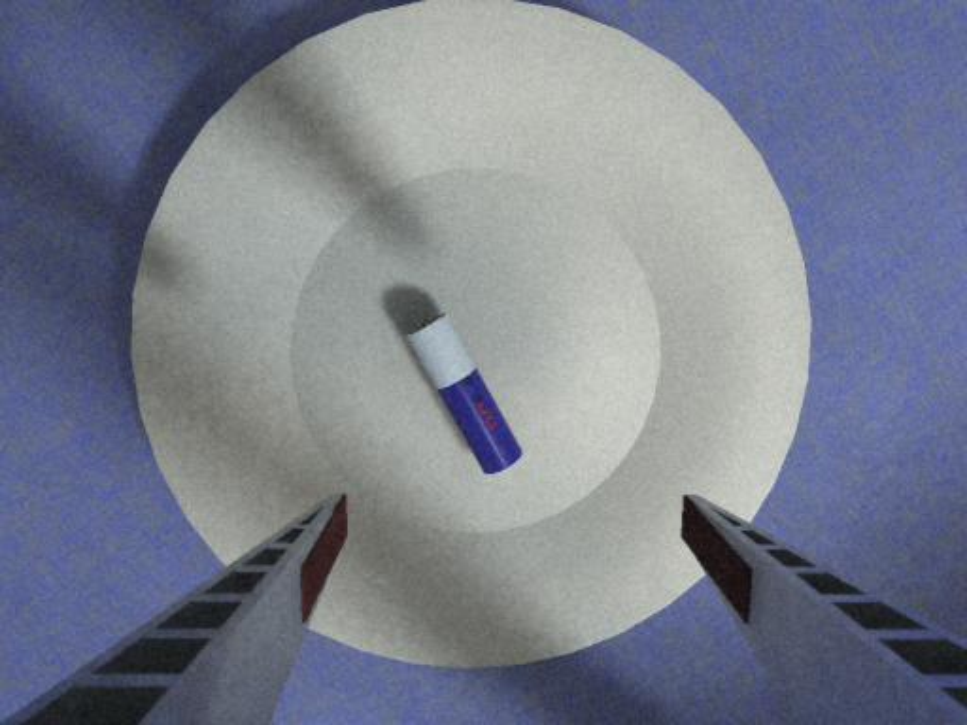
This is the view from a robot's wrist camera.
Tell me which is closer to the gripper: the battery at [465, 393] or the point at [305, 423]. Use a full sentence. Comparing distances from the fingertips to the battery at [465, 393] and to the point at [305, 423], the shorter one belongs to the battery at [465, 393].
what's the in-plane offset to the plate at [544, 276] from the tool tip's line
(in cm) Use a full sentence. Getting the TCP in line with the plate at [544, 276] takes 1.7 cm right and 6.2 cm up.
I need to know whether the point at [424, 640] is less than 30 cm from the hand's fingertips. yes
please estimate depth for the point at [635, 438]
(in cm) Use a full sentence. In this image, the depth of the point at [635, 438] is roughly 26.5 cm.
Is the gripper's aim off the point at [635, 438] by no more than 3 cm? no
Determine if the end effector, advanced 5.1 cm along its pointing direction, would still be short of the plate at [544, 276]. yes
